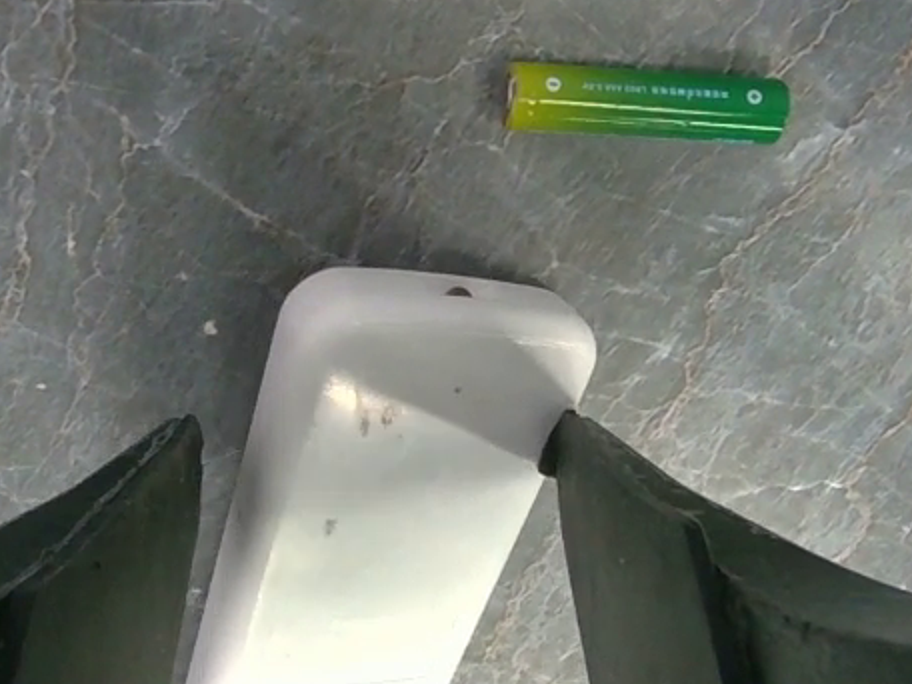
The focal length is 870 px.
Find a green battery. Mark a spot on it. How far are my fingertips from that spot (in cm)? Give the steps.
Where the fingertips would meet: at (378, 440), depth: about 14.9 cm
Green battery: at (605, 101), depth: about 12.8 cm
Ahead = object depth - fingertip depth = 12.8 - 14.9 = -2.1 cm
Right of the fingertips: about 3.4 cm
Down from the fingertips: about -5.3 cm
Distance = sqrt(ahead^2 + right^2 + down^2) = sqrt((-2.1)^2 + 3.4^2 + (-5.3)^2) = 6.6 cm
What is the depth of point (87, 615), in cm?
9.2
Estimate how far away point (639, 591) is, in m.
0.101
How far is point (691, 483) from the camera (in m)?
0.175
